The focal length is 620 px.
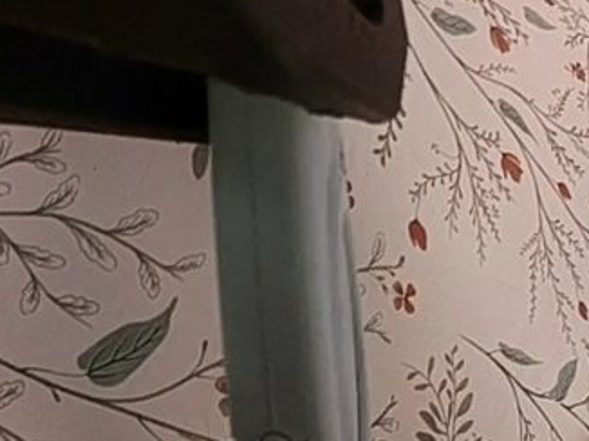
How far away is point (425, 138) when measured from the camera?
25.0cm

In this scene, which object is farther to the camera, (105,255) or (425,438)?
(425,438)

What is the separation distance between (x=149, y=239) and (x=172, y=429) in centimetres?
5.6

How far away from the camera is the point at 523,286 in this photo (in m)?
0.259

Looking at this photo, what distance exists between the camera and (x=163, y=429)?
167mm

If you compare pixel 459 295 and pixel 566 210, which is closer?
pixel 459 295

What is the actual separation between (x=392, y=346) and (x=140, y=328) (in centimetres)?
9.1

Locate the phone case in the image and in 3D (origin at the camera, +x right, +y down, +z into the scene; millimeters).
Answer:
(282, 367), at (-1, 14, 58)

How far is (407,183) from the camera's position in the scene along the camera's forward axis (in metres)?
0.238

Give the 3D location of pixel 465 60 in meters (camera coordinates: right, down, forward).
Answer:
(0.081, -0.076, 0.280)

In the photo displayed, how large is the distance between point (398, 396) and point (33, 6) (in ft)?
0.664

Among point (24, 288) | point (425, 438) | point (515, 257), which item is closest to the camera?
point (24, 288)

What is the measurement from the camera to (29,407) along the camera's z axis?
15.0 centimetres

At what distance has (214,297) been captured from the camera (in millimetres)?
186

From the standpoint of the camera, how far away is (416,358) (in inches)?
8.59

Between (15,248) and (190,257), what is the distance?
53 millimetres

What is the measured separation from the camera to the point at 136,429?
0.534 ft

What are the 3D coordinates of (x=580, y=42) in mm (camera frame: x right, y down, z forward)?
(181, -112, 350)
